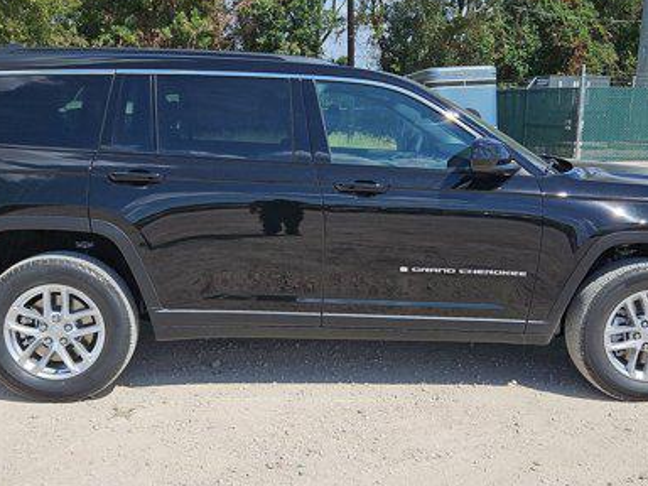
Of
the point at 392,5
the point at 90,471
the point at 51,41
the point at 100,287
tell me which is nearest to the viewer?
the point at 90,471

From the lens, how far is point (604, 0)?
42.7 m

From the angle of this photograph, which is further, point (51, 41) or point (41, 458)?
point (51, 41)

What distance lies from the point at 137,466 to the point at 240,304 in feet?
3.48

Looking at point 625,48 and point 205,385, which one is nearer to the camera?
point 205,385

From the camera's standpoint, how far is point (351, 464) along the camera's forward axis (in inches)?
146

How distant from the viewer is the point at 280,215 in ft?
13.9

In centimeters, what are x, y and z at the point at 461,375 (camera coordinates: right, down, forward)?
(84, 80, 482)

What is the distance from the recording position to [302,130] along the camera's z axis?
4.33 metres

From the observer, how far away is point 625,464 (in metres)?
3.71

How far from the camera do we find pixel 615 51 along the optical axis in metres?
41.8

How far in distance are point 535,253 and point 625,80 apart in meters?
25.8

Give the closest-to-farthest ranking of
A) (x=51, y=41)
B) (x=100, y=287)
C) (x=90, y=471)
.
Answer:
(x=90, y=471) → (x=100, y=287) → (x=51, y=41)

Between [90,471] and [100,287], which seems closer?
[90,471]

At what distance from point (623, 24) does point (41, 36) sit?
3122 cm

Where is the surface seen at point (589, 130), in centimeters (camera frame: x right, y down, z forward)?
(624, -264, 1861)

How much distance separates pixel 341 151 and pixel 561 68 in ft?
124

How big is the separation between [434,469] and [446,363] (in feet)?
4.62

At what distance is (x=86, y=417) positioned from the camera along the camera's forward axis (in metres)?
4.19

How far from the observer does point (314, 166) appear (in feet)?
14.0

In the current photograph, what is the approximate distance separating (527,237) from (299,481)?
70.8 inches

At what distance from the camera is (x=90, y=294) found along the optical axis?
14.1ft

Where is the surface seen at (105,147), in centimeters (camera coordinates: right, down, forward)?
(-118, -52, 431)
